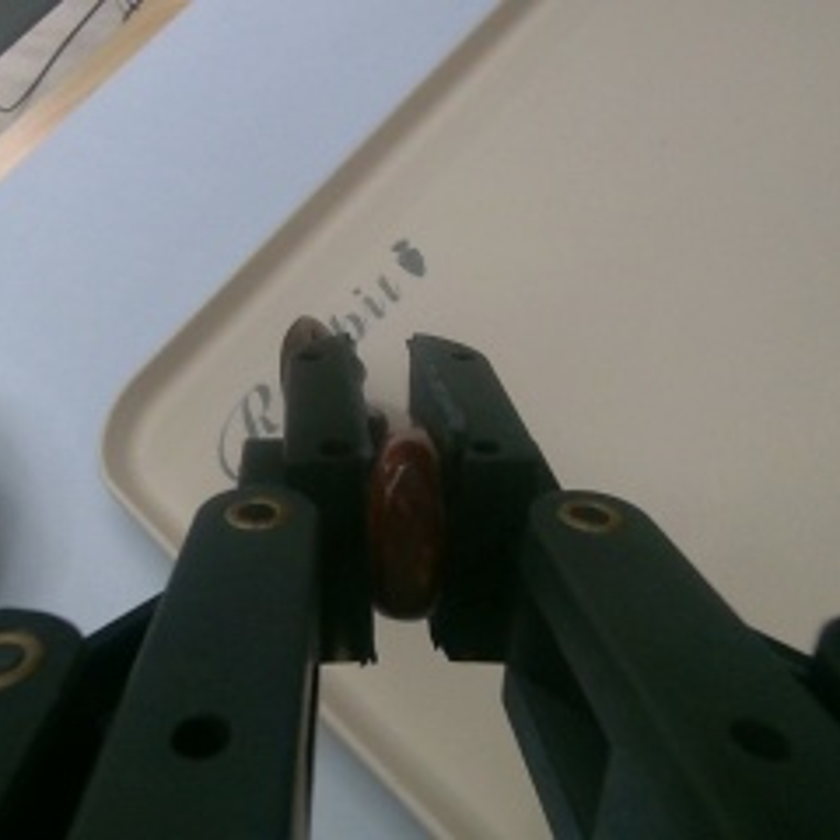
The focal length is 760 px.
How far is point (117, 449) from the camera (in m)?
0.26
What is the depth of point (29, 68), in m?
2.29
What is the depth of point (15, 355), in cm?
32.8
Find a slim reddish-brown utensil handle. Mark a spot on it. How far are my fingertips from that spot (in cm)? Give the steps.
Where the fingertips would meet: pixel (362, 387), depth: about 10.8 cm
Slim reddish-brown utensil handle: pixel (404, 519), depth: about 8.9 cm
Forward = object depth - fingertip depth = 8.9 - 10.8 = -1.9 cm
Right of the fingertips: about 0.4 cm
Down from the fingertips: about 1.6 cm
Total distance = sqrt(forward^2 + right^2 + down^2) = sqrt((-1.9)^2 + 0.4^2 + 1.6^2) = 2.5 cm
